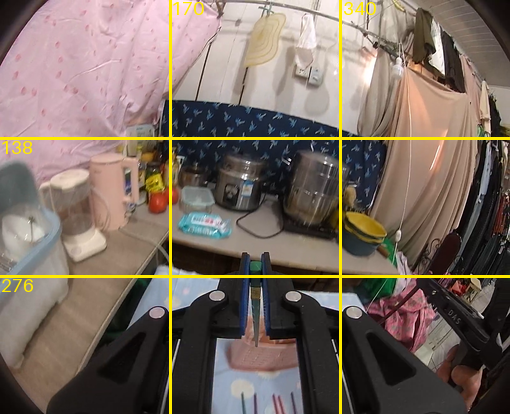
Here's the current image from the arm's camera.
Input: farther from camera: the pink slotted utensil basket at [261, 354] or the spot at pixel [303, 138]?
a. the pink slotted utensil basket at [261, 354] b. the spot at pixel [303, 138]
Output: b. the spot at pixel [303, 138]
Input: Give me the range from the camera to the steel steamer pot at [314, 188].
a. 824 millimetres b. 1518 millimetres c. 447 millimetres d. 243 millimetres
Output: a. 824 millimetres
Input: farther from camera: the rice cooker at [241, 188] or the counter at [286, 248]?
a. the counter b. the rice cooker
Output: b. the rice cooker
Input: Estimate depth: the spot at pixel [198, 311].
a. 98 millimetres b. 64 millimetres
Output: b. 64 millimetres
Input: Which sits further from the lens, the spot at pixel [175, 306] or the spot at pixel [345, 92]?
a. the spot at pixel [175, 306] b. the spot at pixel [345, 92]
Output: b. the spot at pixel [345, 92]
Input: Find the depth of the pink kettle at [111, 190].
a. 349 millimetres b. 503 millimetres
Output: b. 503 millimetres
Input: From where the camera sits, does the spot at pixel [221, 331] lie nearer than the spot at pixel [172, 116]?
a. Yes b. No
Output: a. Yes
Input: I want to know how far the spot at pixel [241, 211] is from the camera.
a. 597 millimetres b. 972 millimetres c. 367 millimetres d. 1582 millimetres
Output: b. 972 millimetres
